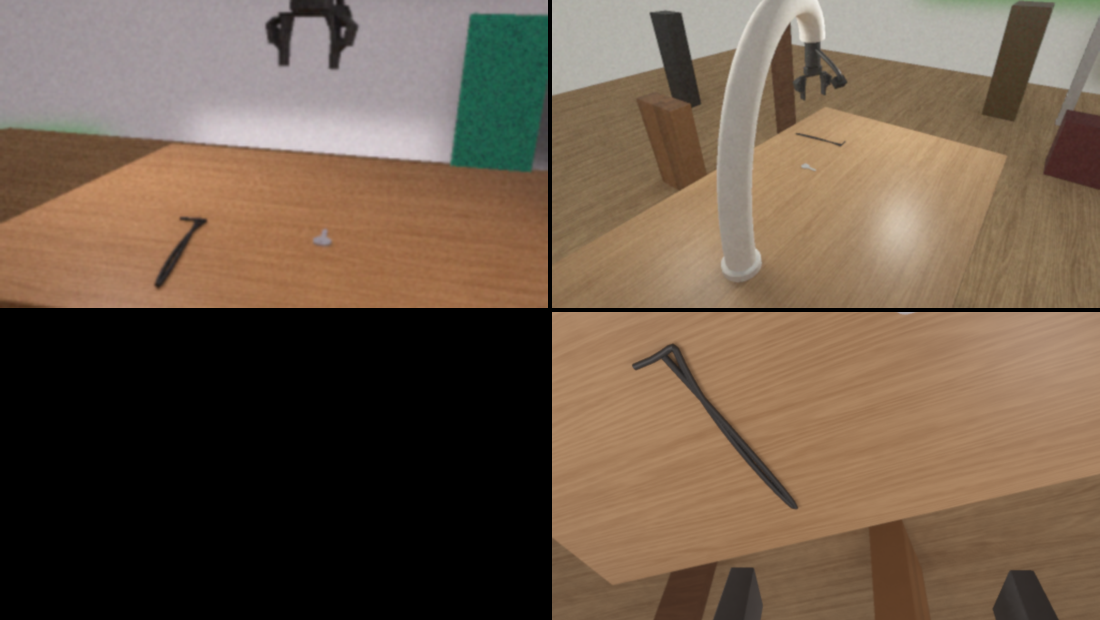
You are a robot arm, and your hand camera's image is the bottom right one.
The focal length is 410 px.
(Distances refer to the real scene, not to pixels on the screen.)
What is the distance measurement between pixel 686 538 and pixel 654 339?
10.02 inches

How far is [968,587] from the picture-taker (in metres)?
2.07

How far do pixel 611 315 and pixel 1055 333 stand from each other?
344 millimetres

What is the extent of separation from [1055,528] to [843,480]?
5.455 ft

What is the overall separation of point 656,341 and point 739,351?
0.07 meters

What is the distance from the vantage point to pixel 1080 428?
1.238 feet

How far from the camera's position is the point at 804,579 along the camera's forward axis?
2.06 m

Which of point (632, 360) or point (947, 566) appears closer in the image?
point (632, 360)

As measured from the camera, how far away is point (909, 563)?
1617mm

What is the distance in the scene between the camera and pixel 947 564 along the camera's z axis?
194.8cm

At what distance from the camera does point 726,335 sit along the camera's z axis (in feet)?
1.07

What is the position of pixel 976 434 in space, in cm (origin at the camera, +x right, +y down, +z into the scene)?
(14.1, -3.0, 38.5)

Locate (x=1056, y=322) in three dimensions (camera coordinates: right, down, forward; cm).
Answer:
(17.6, -10.9, 31.3)

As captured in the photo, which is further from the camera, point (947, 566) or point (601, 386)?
point (947, 566)

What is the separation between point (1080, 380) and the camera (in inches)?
13.59

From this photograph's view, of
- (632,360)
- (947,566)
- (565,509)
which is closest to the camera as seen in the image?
(632,360)

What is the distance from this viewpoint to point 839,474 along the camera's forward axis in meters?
0.42

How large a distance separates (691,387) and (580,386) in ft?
0.33

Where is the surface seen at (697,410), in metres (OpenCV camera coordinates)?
(-0.117, -0.050, 0.376)

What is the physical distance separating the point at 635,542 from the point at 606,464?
0.418ft

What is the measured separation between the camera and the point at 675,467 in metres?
0.42

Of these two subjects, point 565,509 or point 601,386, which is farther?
point 565,509

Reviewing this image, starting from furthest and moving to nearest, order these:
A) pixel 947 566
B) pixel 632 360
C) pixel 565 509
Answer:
pixel 947 566, pixel 565 509, pixel 632 360
